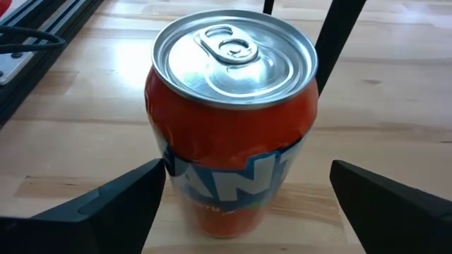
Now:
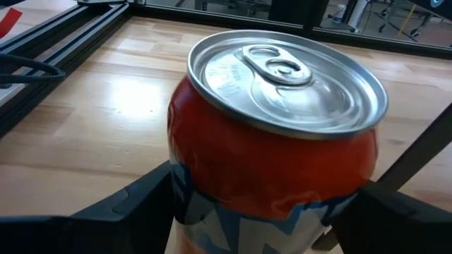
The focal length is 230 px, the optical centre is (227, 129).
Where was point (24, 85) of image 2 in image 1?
[32, 54]
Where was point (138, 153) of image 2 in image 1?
[137, 105]
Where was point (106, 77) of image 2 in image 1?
[103, 42]
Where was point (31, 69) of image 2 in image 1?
[36, 39]
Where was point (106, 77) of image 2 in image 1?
[102, 41]
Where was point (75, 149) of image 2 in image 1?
[85, 105]
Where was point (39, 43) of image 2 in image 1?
[37, 14]
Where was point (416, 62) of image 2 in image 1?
[415, 0]
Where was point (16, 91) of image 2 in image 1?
[27, 59]
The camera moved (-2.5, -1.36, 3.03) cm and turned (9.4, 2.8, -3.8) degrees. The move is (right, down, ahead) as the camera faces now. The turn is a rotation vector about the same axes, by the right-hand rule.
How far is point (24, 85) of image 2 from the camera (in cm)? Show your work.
Match in image 1: (32, 54)
Lens distortion: small
Without the rotation = (32, 54) rotated by (-9.4, -2.8, 3.8) degrees = (25, 79)
Shift in y = 79 − 85 = -6 px, too small to triangulate
Estimated depth ≈ 20.1 cm
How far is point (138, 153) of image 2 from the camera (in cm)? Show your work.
Match in image 1: (137, 105)
Lens distortion: small
Without the rotation = (137, 105) rotated by (-9.4, -2.8, 3.8) degrees = (125, 136)
Shift in y = 136 − 153 = -17 px
Pixels from centre = 136 − 129 = 7 px
Depth = (focal length × move down − pixels from centre × move ahead) ÷ shift = (230 × (-1.36) − 7 × 3.03) ÷ (-17) = (-312.8 − 21.21) ÷ (-17) = -334.01 ÷ (-17) = 19.6 cm
